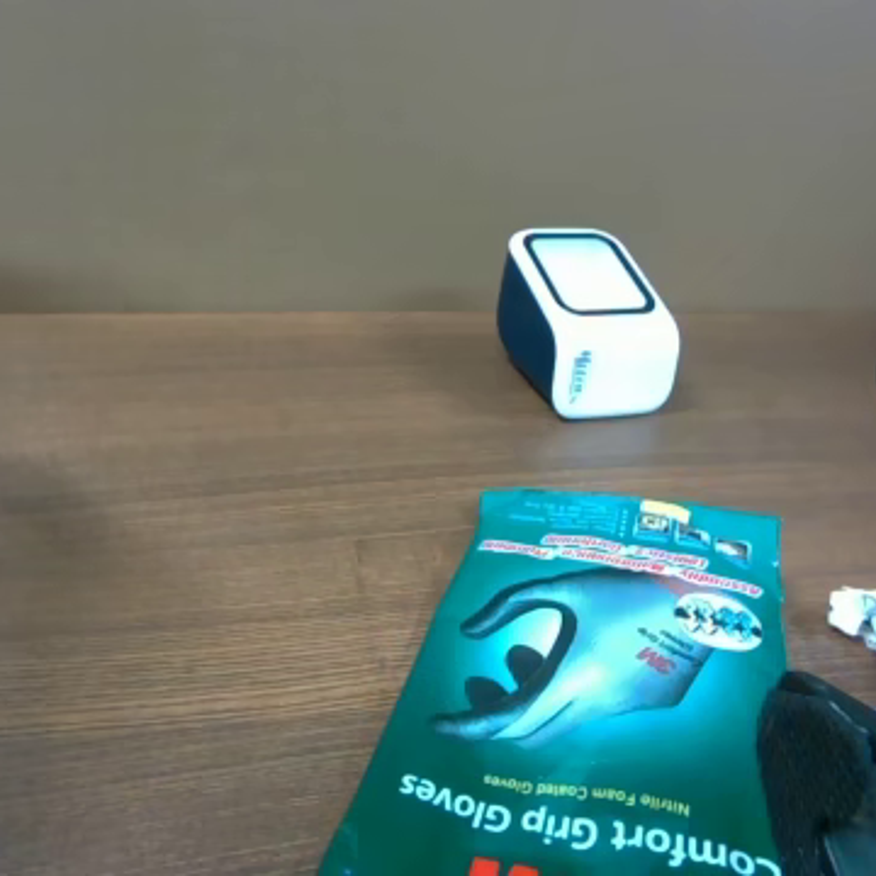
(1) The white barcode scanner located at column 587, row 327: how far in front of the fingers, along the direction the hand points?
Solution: about 39.6 cm
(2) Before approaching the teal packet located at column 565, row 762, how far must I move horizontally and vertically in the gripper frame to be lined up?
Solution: 6.9 cm right / 14.1 cm down
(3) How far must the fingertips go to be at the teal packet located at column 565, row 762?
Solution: about 19.7 cm
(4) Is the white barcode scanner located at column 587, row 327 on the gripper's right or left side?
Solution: right
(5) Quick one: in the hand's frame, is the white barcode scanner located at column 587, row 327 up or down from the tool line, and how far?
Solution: 7.9 cm down
